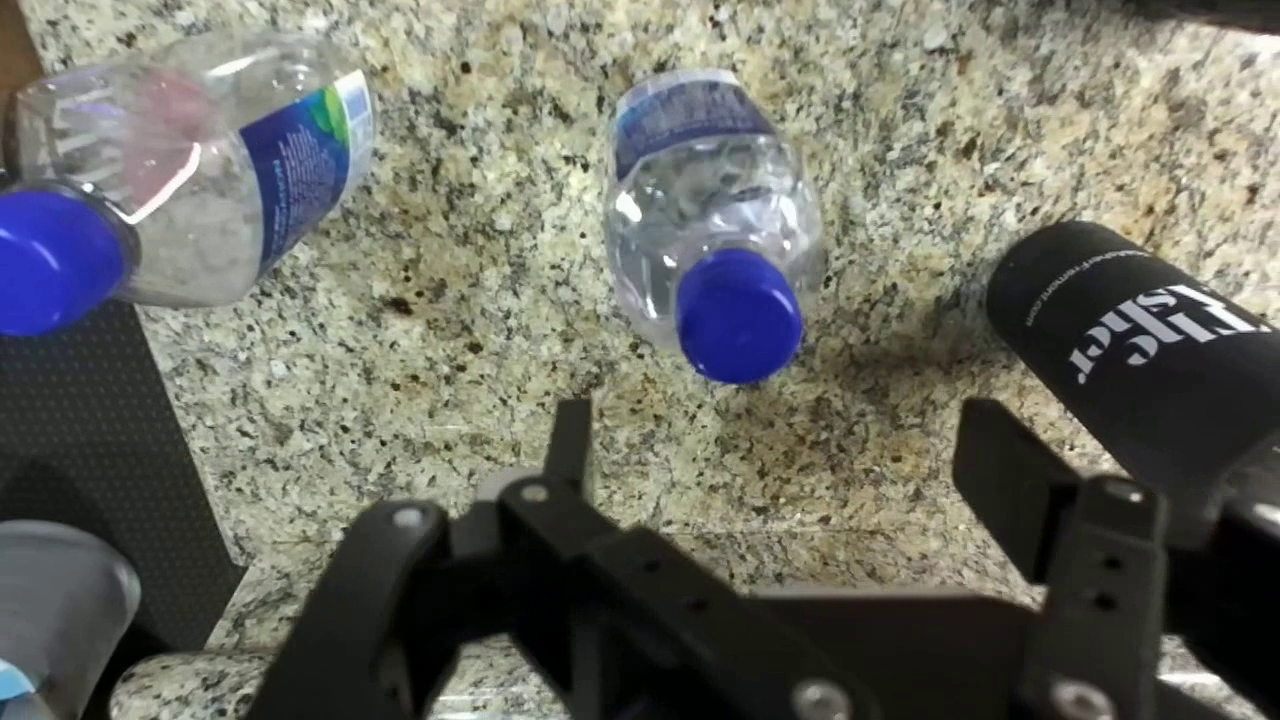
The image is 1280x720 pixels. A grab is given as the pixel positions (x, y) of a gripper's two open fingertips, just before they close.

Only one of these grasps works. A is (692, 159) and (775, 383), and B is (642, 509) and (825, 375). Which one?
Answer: A

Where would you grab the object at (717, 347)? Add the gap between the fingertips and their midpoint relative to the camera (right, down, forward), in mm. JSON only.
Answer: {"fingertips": [[593, 307], [851, 206]], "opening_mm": 74, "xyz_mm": [20, -28, 199]}

